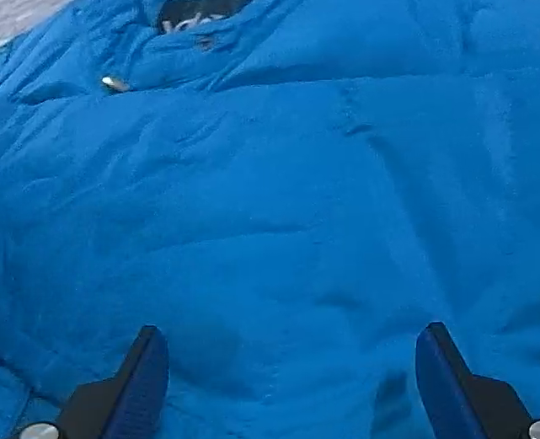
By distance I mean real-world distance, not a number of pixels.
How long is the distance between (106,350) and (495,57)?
0.181 meters

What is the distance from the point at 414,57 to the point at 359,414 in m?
0.136

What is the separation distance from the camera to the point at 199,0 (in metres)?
0.282

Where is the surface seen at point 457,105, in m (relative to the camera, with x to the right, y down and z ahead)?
(0.066, -0.040, 0.171)

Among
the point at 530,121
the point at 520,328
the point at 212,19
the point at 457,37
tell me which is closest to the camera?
the point at 520,328

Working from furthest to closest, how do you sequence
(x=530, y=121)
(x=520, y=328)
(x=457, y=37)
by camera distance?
(x=457, y=37), (x=530, y=121), (x=520, y=328)

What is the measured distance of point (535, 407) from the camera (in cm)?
11.1

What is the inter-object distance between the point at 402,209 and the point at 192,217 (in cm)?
8.1

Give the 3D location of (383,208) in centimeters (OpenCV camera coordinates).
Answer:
(3.7, -0.3, 16.5)

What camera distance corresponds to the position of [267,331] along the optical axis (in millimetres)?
160

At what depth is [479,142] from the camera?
159 mm

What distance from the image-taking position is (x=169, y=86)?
25.4 centimetres

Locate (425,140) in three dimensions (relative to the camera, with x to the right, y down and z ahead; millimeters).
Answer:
(53, -27, 170)

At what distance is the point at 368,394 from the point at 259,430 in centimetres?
3.4

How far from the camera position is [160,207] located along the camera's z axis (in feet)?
0.680

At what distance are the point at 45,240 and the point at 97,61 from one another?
0.126 metres

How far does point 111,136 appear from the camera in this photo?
0.802ft

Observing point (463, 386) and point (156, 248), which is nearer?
point (463, 386)

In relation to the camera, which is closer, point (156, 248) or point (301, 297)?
point (301, 297)

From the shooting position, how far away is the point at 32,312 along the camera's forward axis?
0.204m

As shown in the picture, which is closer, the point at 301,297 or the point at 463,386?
the point at 463,386

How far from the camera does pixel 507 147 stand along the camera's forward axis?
15.4 cm

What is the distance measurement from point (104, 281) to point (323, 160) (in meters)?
0.098
